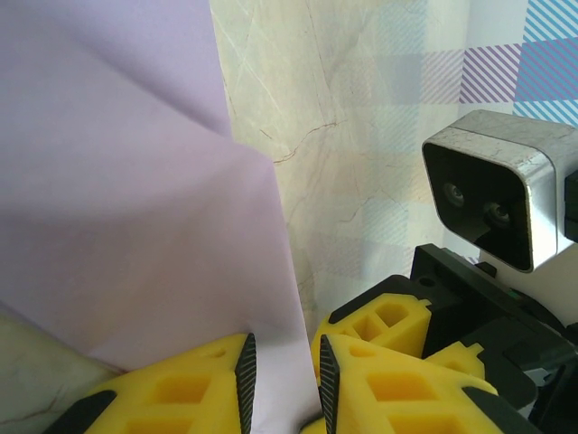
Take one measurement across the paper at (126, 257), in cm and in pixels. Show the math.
True size ≈ 5.1 cm
Opposite edges: (71, 345), (207, 129)
Size in pixels = √((207 - 71)² + (345 - 129)²) = 255 px
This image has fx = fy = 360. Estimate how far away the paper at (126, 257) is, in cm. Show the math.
Depth = focal length × true size / size in pixels = 360 × 5.1 / 255 = 7.2 cm
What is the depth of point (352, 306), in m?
0.146
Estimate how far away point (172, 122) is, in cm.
7.4
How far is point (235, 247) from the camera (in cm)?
9.3
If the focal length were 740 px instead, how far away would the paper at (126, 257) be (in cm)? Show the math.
Depth = focal length × true size / size in pixels = 740 × 5.1 / 255 = 14.8 cm
